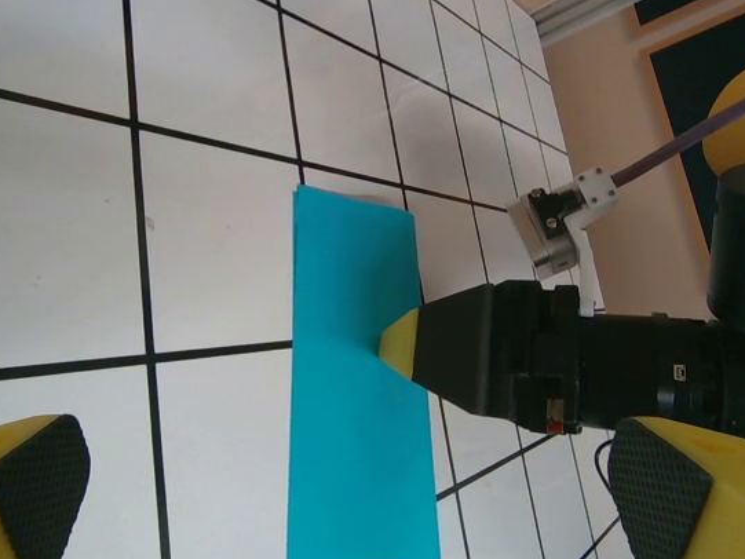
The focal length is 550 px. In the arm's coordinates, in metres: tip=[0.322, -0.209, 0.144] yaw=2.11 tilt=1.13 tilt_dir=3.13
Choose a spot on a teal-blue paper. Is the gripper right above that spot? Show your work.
Teal-blue paper: at (362, 508)
Where the gripper would land: (37, 459)
Error right in the picture ~ 0.163 m
Error up in the picture ~ -0.018 m
Picture right, in the arm's axes = (cos(yaw), sin(yaw)) = (cos(2.11), sin(2.11)) = (-0.513, 0.858)
Picture up, in the arm's axes = (-sin(yaw), cos(yaw)) = (-0.858, -0.513)
Move = error right * picture right + error up * picture up = 0.163 * (-0.513, 0.858) + (-0.018) * (-0.858, -0.513) = (-0.068, 0.149) m
New position = tip + move = (0.322, -0.209) + (-0.068, 0.149) = (0.254, -0.060) m
Distance to move = sqrt((-0.068)**2 + 0.149**2) = 0.164 m
Lined up (within 0.02 m)? 0.164 >= 0.02, so no
